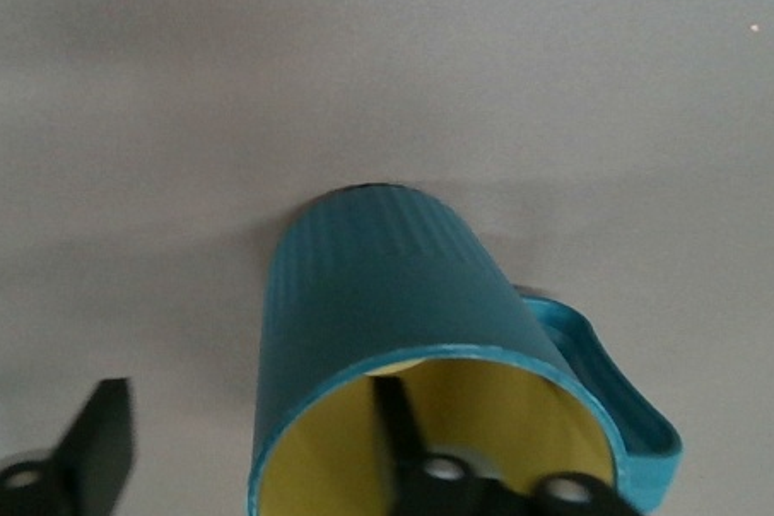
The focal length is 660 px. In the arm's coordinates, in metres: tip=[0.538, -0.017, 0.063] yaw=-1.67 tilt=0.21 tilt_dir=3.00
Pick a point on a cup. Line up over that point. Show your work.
Cup: pixel (385, 267)
Spot straight below the gripper: (251, 407)
Error right in the picture ~ 0.033 m
Error up in the picture ~ 0.036 m
Picture right, in the arm's axes = (cos(yaw), sin(yaw)) = (cos(-1.67), sin(-1.67)) = (-0.099, -0.995)
Picture up, in the arm's axes = (-sin(yaw), cos(yaw)) = (0.995, -0.099)
Move = error right * picture right + error up * picture up = 0.033 * (-0.099, -0.995) + 0.036 * (0.995, -0.099) = (0.033, -0.036) m
Goal = tip + move = (0.538, -0.017) + (0.033, -0.036) = (0.571, -0.053) m
Length of the move = sqrt(0.033**2 + (-0.036)**2) = 0.049 m
Already lined up (within 0.02 m)? 0.049 >= 0.02, so no
